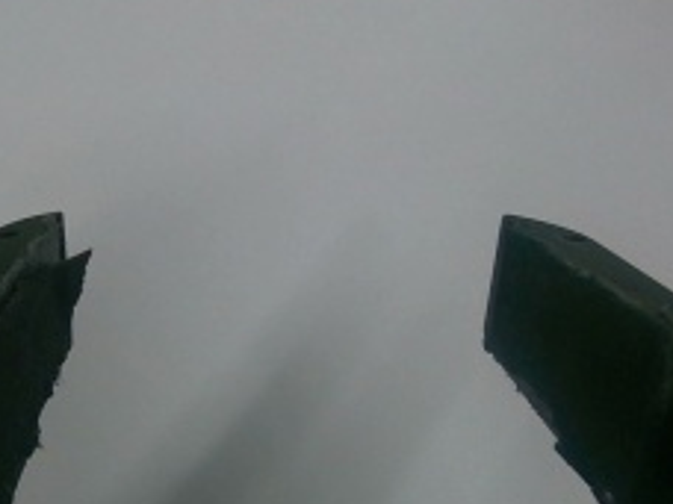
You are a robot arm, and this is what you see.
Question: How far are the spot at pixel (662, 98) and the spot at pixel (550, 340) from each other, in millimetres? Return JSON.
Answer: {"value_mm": 200}

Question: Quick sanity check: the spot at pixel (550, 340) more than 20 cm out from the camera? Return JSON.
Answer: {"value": false}

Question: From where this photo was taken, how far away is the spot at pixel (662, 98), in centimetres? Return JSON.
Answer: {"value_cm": 25.8}

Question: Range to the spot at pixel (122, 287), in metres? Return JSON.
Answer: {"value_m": 0.170}

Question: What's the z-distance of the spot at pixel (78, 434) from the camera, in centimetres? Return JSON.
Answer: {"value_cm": 14.8}

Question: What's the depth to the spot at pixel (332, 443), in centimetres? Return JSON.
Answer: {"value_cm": 16.3}

